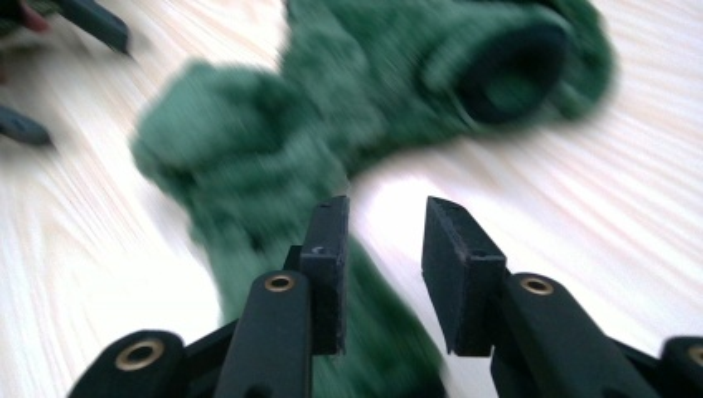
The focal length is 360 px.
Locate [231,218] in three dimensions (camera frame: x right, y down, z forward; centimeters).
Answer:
(-4.8, 0.8, 14.4)

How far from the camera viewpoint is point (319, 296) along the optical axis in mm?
74

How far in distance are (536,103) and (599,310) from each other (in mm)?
87

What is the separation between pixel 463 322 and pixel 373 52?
0.429ft

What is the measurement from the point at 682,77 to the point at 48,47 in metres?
0.408

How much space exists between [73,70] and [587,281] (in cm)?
32.9

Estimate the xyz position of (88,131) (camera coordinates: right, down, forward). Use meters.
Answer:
(-0.158, -0.040, 0.216)

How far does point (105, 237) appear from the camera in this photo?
0.579 ft

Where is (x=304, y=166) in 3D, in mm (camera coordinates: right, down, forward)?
(-19, -13, 150)

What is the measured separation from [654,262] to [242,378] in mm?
168

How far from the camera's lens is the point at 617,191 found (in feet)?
0.530

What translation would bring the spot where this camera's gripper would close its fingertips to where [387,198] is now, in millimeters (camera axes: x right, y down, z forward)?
(8, -7, 60)

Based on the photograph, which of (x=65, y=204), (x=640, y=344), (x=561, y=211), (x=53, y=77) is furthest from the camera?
(x=53, y=77)

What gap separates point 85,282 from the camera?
0.165m

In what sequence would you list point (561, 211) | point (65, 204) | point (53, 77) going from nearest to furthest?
point (561, 211) → point (65, 204) → point (53, 77)

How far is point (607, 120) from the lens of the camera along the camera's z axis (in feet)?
0.594

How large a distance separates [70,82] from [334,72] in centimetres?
19.9

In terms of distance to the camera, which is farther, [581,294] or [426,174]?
[426,174]

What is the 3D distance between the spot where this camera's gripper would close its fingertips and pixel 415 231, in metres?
0.054

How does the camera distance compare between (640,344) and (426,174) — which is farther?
(426,174)

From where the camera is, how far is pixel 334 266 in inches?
2.88

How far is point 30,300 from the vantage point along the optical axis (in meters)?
0.164

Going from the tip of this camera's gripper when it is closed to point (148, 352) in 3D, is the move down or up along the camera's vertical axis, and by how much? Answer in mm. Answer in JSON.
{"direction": "down", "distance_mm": 18}

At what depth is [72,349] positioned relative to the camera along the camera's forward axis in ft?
0.495

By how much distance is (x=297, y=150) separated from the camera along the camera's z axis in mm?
154

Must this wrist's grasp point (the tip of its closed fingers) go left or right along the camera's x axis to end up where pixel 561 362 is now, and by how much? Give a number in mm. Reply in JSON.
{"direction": "right", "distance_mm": 21}

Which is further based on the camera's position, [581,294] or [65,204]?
[65,204]
